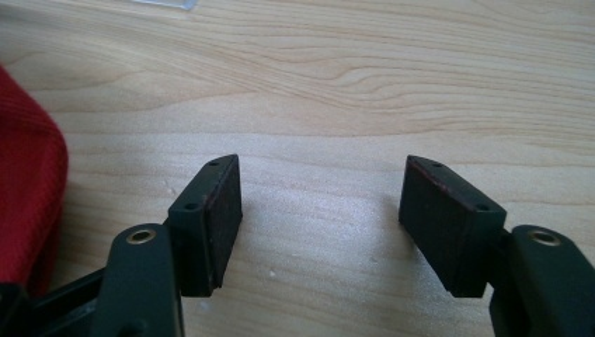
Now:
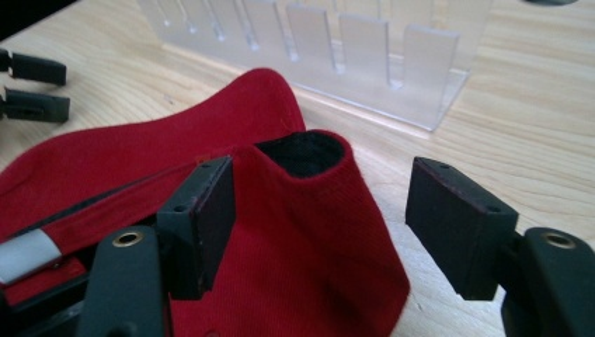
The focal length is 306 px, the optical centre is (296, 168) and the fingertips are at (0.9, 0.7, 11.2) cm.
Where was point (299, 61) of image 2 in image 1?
out of view
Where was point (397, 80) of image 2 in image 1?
out of view
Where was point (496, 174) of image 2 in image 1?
[255, 39]
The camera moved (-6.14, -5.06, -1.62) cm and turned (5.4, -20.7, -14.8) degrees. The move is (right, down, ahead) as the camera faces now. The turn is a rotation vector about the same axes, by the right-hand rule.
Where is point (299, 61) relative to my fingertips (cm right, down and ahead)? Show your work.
In image 1: out of view, so can't triangulate
Estimated depth ~ 21.9 cm
Right of the camera = (x - centre x) * depth / focal length = (299 - 296) * 21.9 / 306 = 0.2 cm
Down from the camera = (y - centre y) * depth / focal length = (61 - 168) * 21.9 / 306 = -7.7 cm
From the fingertips = (right, down, depth) - fingertips = (0.2, -7.7, 21.9) - (0.9, 0.7, 11.2) = (-0.7, -8.4, 10.7) cm
Is that point where the fingertips would close? no
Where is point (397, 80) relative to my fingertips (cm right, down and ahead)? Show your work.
In image 1: out of view, so can't triangulate
Estimated depth ~ 18.1 cm
Right of the camera = (x - centre x) * depth / focal length = (397 - 296) * 18.1 / 306 = 6.0 cm
Down from the camera = (y - centre y) * depth / focal length = (80 - 168) * 18.1 / 306 = -5.2 cm
From the fingertips = (right, down, depth) - fingertips = (6.0, -5.2, 18.1) - (0.9, 0.7, 11.2) = (5.1, -5.9, 6.9) cm
Is that point where the fingertips would close? no
